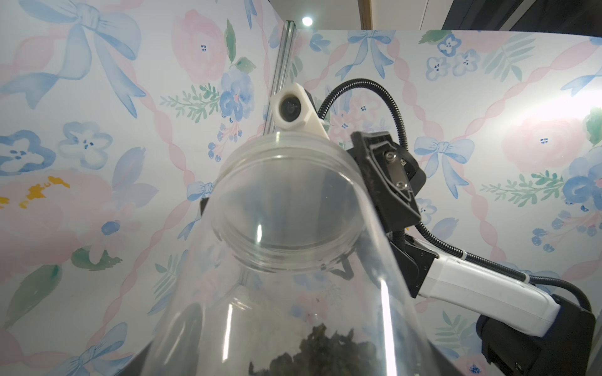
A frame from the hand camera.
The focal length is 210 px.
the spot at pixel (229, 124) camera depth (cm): 61.9
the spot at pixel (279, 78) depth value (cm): 75.8
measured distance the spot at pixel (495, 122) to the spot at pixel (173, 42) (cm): 79.1
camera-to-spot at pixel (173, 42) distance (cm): 42.6
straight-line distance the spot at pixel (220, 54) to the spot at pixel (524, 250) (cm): 92.8
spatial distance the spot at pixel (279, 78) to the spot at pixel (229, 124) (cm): 27.7
